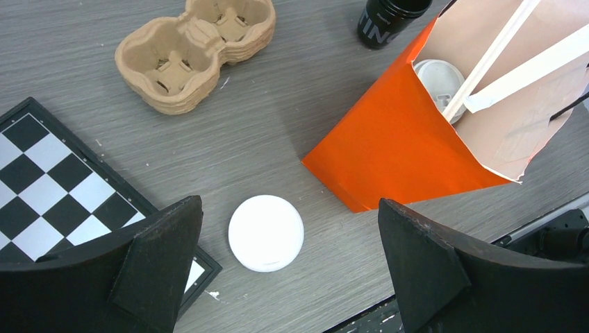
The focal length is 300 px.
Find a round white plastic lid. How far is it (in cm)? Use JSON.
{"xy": [267, 230], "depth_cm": 36.5}
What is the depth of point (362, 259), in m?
0.427
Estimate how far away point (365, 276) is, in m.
0.422
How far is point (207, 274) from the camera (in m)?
0.359
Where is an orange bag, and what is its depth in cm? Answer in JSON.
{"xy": [393, 154], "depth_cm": 26.8}
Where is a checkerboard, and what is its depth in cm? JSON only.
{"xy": [68, 201], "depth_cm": 34.5}
